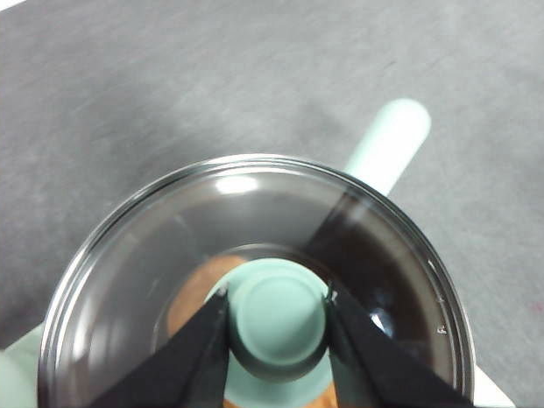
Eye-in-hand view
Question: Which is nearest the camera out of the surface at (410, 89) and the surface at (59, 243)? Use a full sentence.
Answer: For the surface at (410, 89) versus the surface at (59, 243), closer to the camera is the surface at (59, 243).

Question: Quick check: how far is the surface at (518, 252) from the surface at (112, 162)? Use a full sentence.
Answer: The direct distance between the surface at (518, 252) and the surface at (112, 162) works out to 34.7 centimeters.

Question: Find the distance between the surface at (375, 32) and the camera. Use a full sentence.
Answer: Relative to the camera, the surface at (375, 32) sits at a depth of 42.1 centimeters.

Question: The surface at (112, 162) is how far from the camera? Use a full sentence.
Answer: In this image, the depth of the surface at (112, 162) is roughly 33.9 centimeters.

